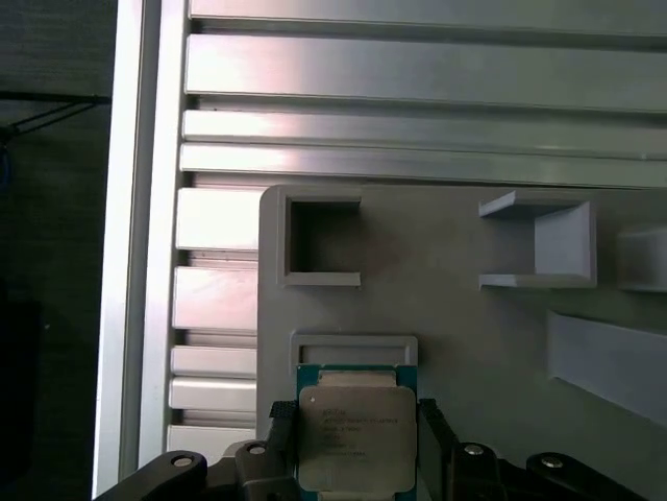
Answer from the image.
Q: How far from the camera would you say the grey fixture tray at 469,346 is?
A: Approximately 20.0 centimeters
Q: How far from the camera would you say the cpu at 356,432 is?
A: Approximately 14.8 centimeters
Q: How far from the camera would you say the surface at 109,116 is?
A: Approximately 108.1 centimeters
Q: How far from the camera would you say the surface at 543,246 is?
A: Approximately 19.5 centimeters
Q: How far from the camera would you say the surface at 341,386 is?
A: Approximately 14.8 centimeters
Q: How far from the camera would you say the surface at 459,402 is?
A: Approximately 19.9 centimeters
